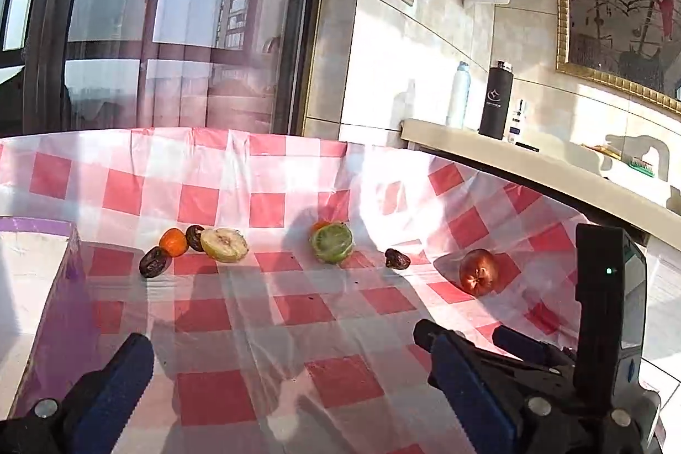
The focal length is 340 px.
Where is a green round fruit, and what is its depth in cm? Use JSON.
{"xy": [330, 242], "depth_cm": 47.7}
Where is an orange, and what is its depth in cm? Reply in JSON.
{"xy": [174, 242], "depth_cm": 42.9}
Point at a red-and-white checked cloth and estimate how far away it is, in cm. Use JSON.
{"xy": [288, 453], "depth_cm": 20.7}
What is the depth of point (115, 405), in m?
0.08
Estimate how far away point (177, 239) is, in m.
0.43
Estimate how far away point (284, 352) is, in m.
0.31
